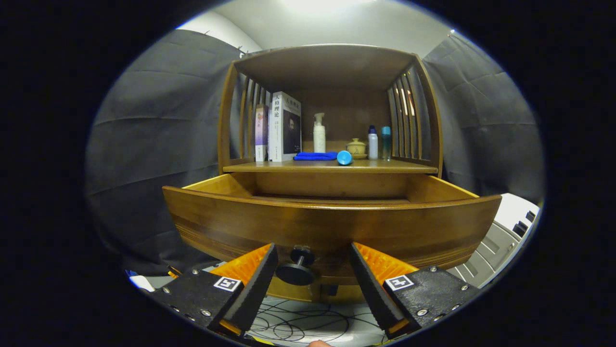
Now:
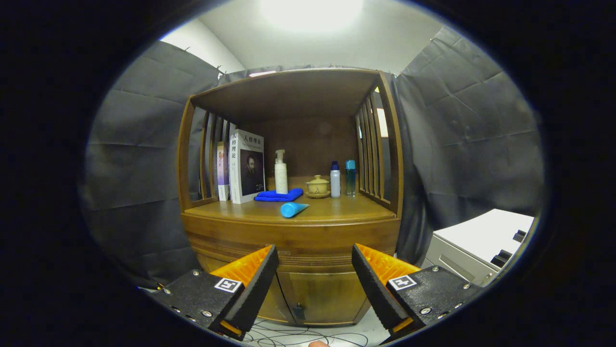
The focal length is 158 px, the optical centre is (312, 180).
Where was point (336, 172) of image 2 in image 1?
[373, 135]
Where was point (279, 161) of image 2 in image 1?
[318, 123]
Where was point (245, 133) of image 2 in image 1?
[287, 96]
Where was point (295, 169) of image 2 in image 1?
[330, 134]
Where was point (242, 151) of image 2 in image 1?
[285, 111]
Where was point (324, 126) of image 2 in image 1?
[358, 96]
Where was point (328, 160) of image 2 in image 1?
[363, 127]
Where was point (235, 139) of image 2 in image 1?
[278, 100]
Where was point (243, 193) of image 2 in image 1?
[284, 152]
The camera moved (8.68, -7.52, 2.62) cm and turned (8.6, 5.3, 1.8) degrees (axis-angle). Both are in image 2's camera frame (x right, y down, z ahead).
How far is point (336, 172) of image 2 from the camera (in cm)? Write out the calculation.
Match in image 1: (373, 135)
Lens distortion: too large to triangulate
Estimated depth ≈ 53.6 cm
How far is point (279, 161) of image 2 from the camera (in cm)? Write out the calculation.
Match in image 1: (318, 123)
Lens distortion: too large to triangulate
Estimated depth ≈ 57.9 cm
